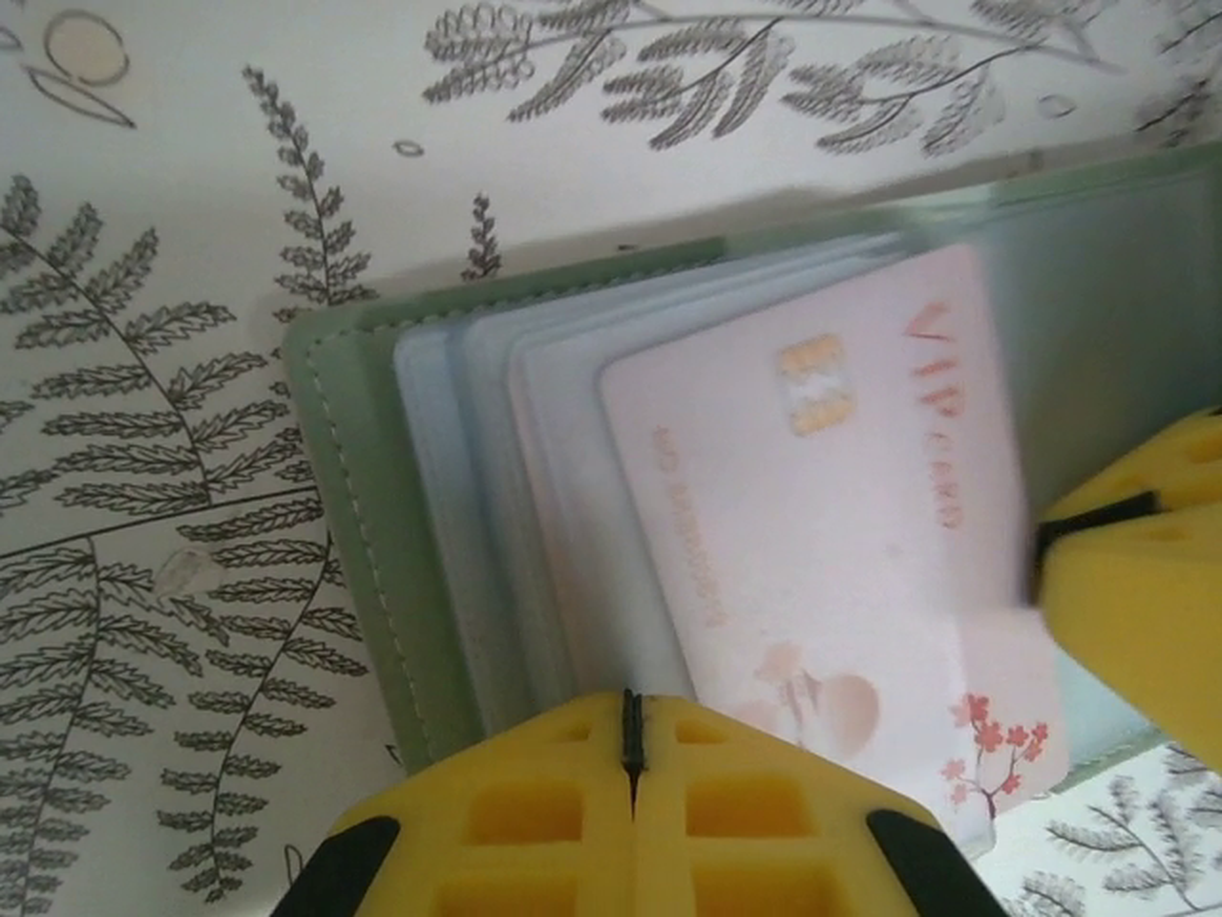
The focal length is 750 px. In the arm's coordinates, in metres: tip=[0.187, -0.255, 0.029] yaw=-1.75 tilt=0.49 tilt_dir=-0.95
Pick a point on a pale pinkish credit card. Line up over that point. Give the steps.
Pale pinkish credit card: at (816, 447)
Going straight down, the gripper lands at: (597, 690)
Error right in the image ≈ 0.026 m
Error up in the image ≈ 0.034 m
Image right, in the arm's axes = (cos(yaw), sin(yaw)) = (cos(-1.75), sin(-1.75)) = (-0.178, -0.984)
Image up, in the arm's axes = (-sin(yaw), cos(yaw)) = (0.984, -0.178)
Move = error right · image right + error up · image up = 0.026 · (-0.178, -0.984) + 0.034 · (0.984, -0.178) = (0.029, -0.032) m
Goal = tip + move = (0.187, -0.255) + (0.029, -0.032) = (0.216, -0.287) m
Distance to move = √(0.029² + (-0.032)²) = 0.043 m
Lined up before moving (within 0.02 m)? 0.043 ≥ 0.02, so no
